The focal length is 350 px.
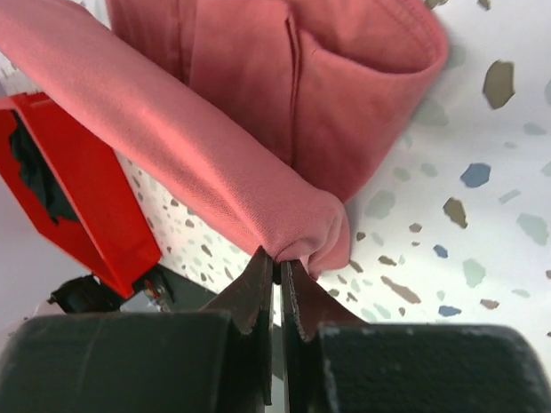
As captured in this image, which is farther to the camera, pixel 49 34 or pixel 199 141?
pixel 49 34

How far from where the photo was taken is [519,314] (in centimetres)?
19.9

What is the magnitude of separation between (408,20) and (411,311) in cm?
19.3

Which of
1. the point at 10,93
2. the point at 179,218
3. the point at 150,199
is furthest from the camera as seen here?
the point at 10,93

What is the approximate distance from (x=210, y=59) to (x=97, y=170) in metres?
0.284

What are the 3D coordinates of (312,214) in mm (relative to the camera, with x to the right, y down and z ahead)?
(15, 3, 146)

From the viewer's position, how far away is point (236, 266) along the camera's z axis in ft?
1.317

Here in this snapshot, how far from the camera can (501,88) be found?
0.150 m

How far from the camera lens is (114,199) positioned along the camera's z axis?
0.467 m

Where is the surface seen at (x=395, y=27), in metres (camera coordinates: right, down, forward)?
(0.056, -0.083, 0.161)

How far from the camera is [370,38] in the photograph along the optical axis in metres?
0.171

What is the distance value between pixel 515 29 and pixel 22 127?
2.004ft

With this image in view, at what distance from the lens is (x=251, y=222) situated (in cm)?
14.1

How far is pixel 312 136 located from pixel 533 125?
112 mm

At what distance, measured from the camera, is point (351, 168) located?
0.687 ft

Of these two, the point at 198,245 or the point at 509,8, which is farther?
the point at 198,245

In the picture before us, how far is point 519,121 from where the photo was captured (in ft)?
0.498

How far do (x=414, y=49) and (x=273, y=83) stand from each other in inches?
3.30

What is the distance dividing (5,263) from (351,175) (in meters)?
0.823

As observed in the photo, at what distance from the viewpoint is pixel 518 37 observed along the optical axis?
0.453 ft

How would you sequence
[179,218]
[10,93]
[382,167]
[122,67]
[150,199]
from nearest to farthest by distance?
1. [122,67]
2. [382,167]
3. [179,218]
4. [150,199]
5. [10,93]

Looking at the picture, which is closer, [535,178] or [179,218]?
[535,178]

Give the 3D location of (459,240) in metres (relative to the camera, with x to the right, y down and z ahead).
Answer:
(0.107, 0.020, 0.200)
